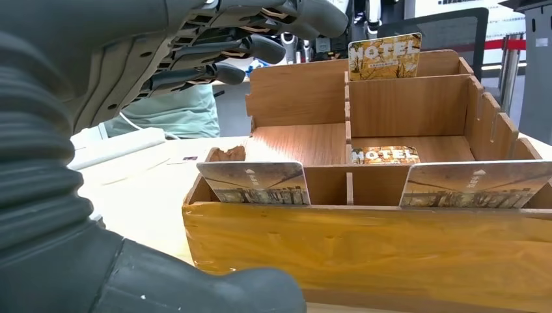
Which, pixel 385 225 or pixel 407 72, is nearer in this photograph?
pixel 385 225

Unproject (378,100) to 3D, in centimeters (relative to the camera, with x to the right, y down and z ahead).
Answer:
(8.8, -5.0, 24.1)

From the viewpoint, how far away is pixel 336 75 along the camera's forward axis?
0.873 ft

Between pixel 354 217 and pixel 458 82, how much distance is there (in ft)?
0.519

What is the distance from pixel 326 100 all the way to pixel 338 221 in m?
0.156

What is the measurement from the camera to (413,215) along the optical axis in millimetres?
141

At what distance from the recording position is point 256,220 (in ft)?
0.524

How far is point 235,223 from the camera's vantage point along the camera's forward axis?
164 millimetres

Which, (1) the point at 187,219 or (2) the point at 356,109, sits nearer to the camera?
(1) the point at 187,219

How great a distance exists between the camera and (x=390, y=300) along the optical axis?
0.539ft

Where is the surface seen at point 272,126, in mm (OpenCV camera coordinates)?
(-4, -34, 299)

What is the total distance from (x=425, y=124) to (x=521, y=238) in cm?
12.8

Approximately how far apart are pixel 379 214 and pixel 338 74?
16.2 cm

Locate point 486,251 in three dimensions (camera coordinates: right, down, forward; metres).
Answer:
(0.105, 0.046, 0.139)

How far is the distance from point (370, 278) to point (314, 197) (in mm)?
57

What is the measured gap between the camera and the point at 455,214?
0.136 meters

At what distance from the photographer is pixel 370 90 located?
24.0 centimetres

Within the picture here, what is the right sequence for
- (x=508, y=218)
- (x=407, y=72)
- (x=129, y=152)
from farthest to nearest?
1. (x=129, y=152)
2. (x=407, y=72)
3. (x=508, y=218)

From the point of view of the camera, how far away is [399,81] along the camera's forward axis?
0.232 meters

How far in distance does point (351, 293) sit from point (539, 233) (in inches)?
3.85

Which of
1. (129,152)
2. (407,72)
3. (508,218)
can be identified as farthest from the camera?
(129,152)

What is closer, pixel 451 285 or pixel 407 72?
pixel 451 285

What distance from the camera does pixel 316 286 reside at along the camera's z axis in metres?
0.171
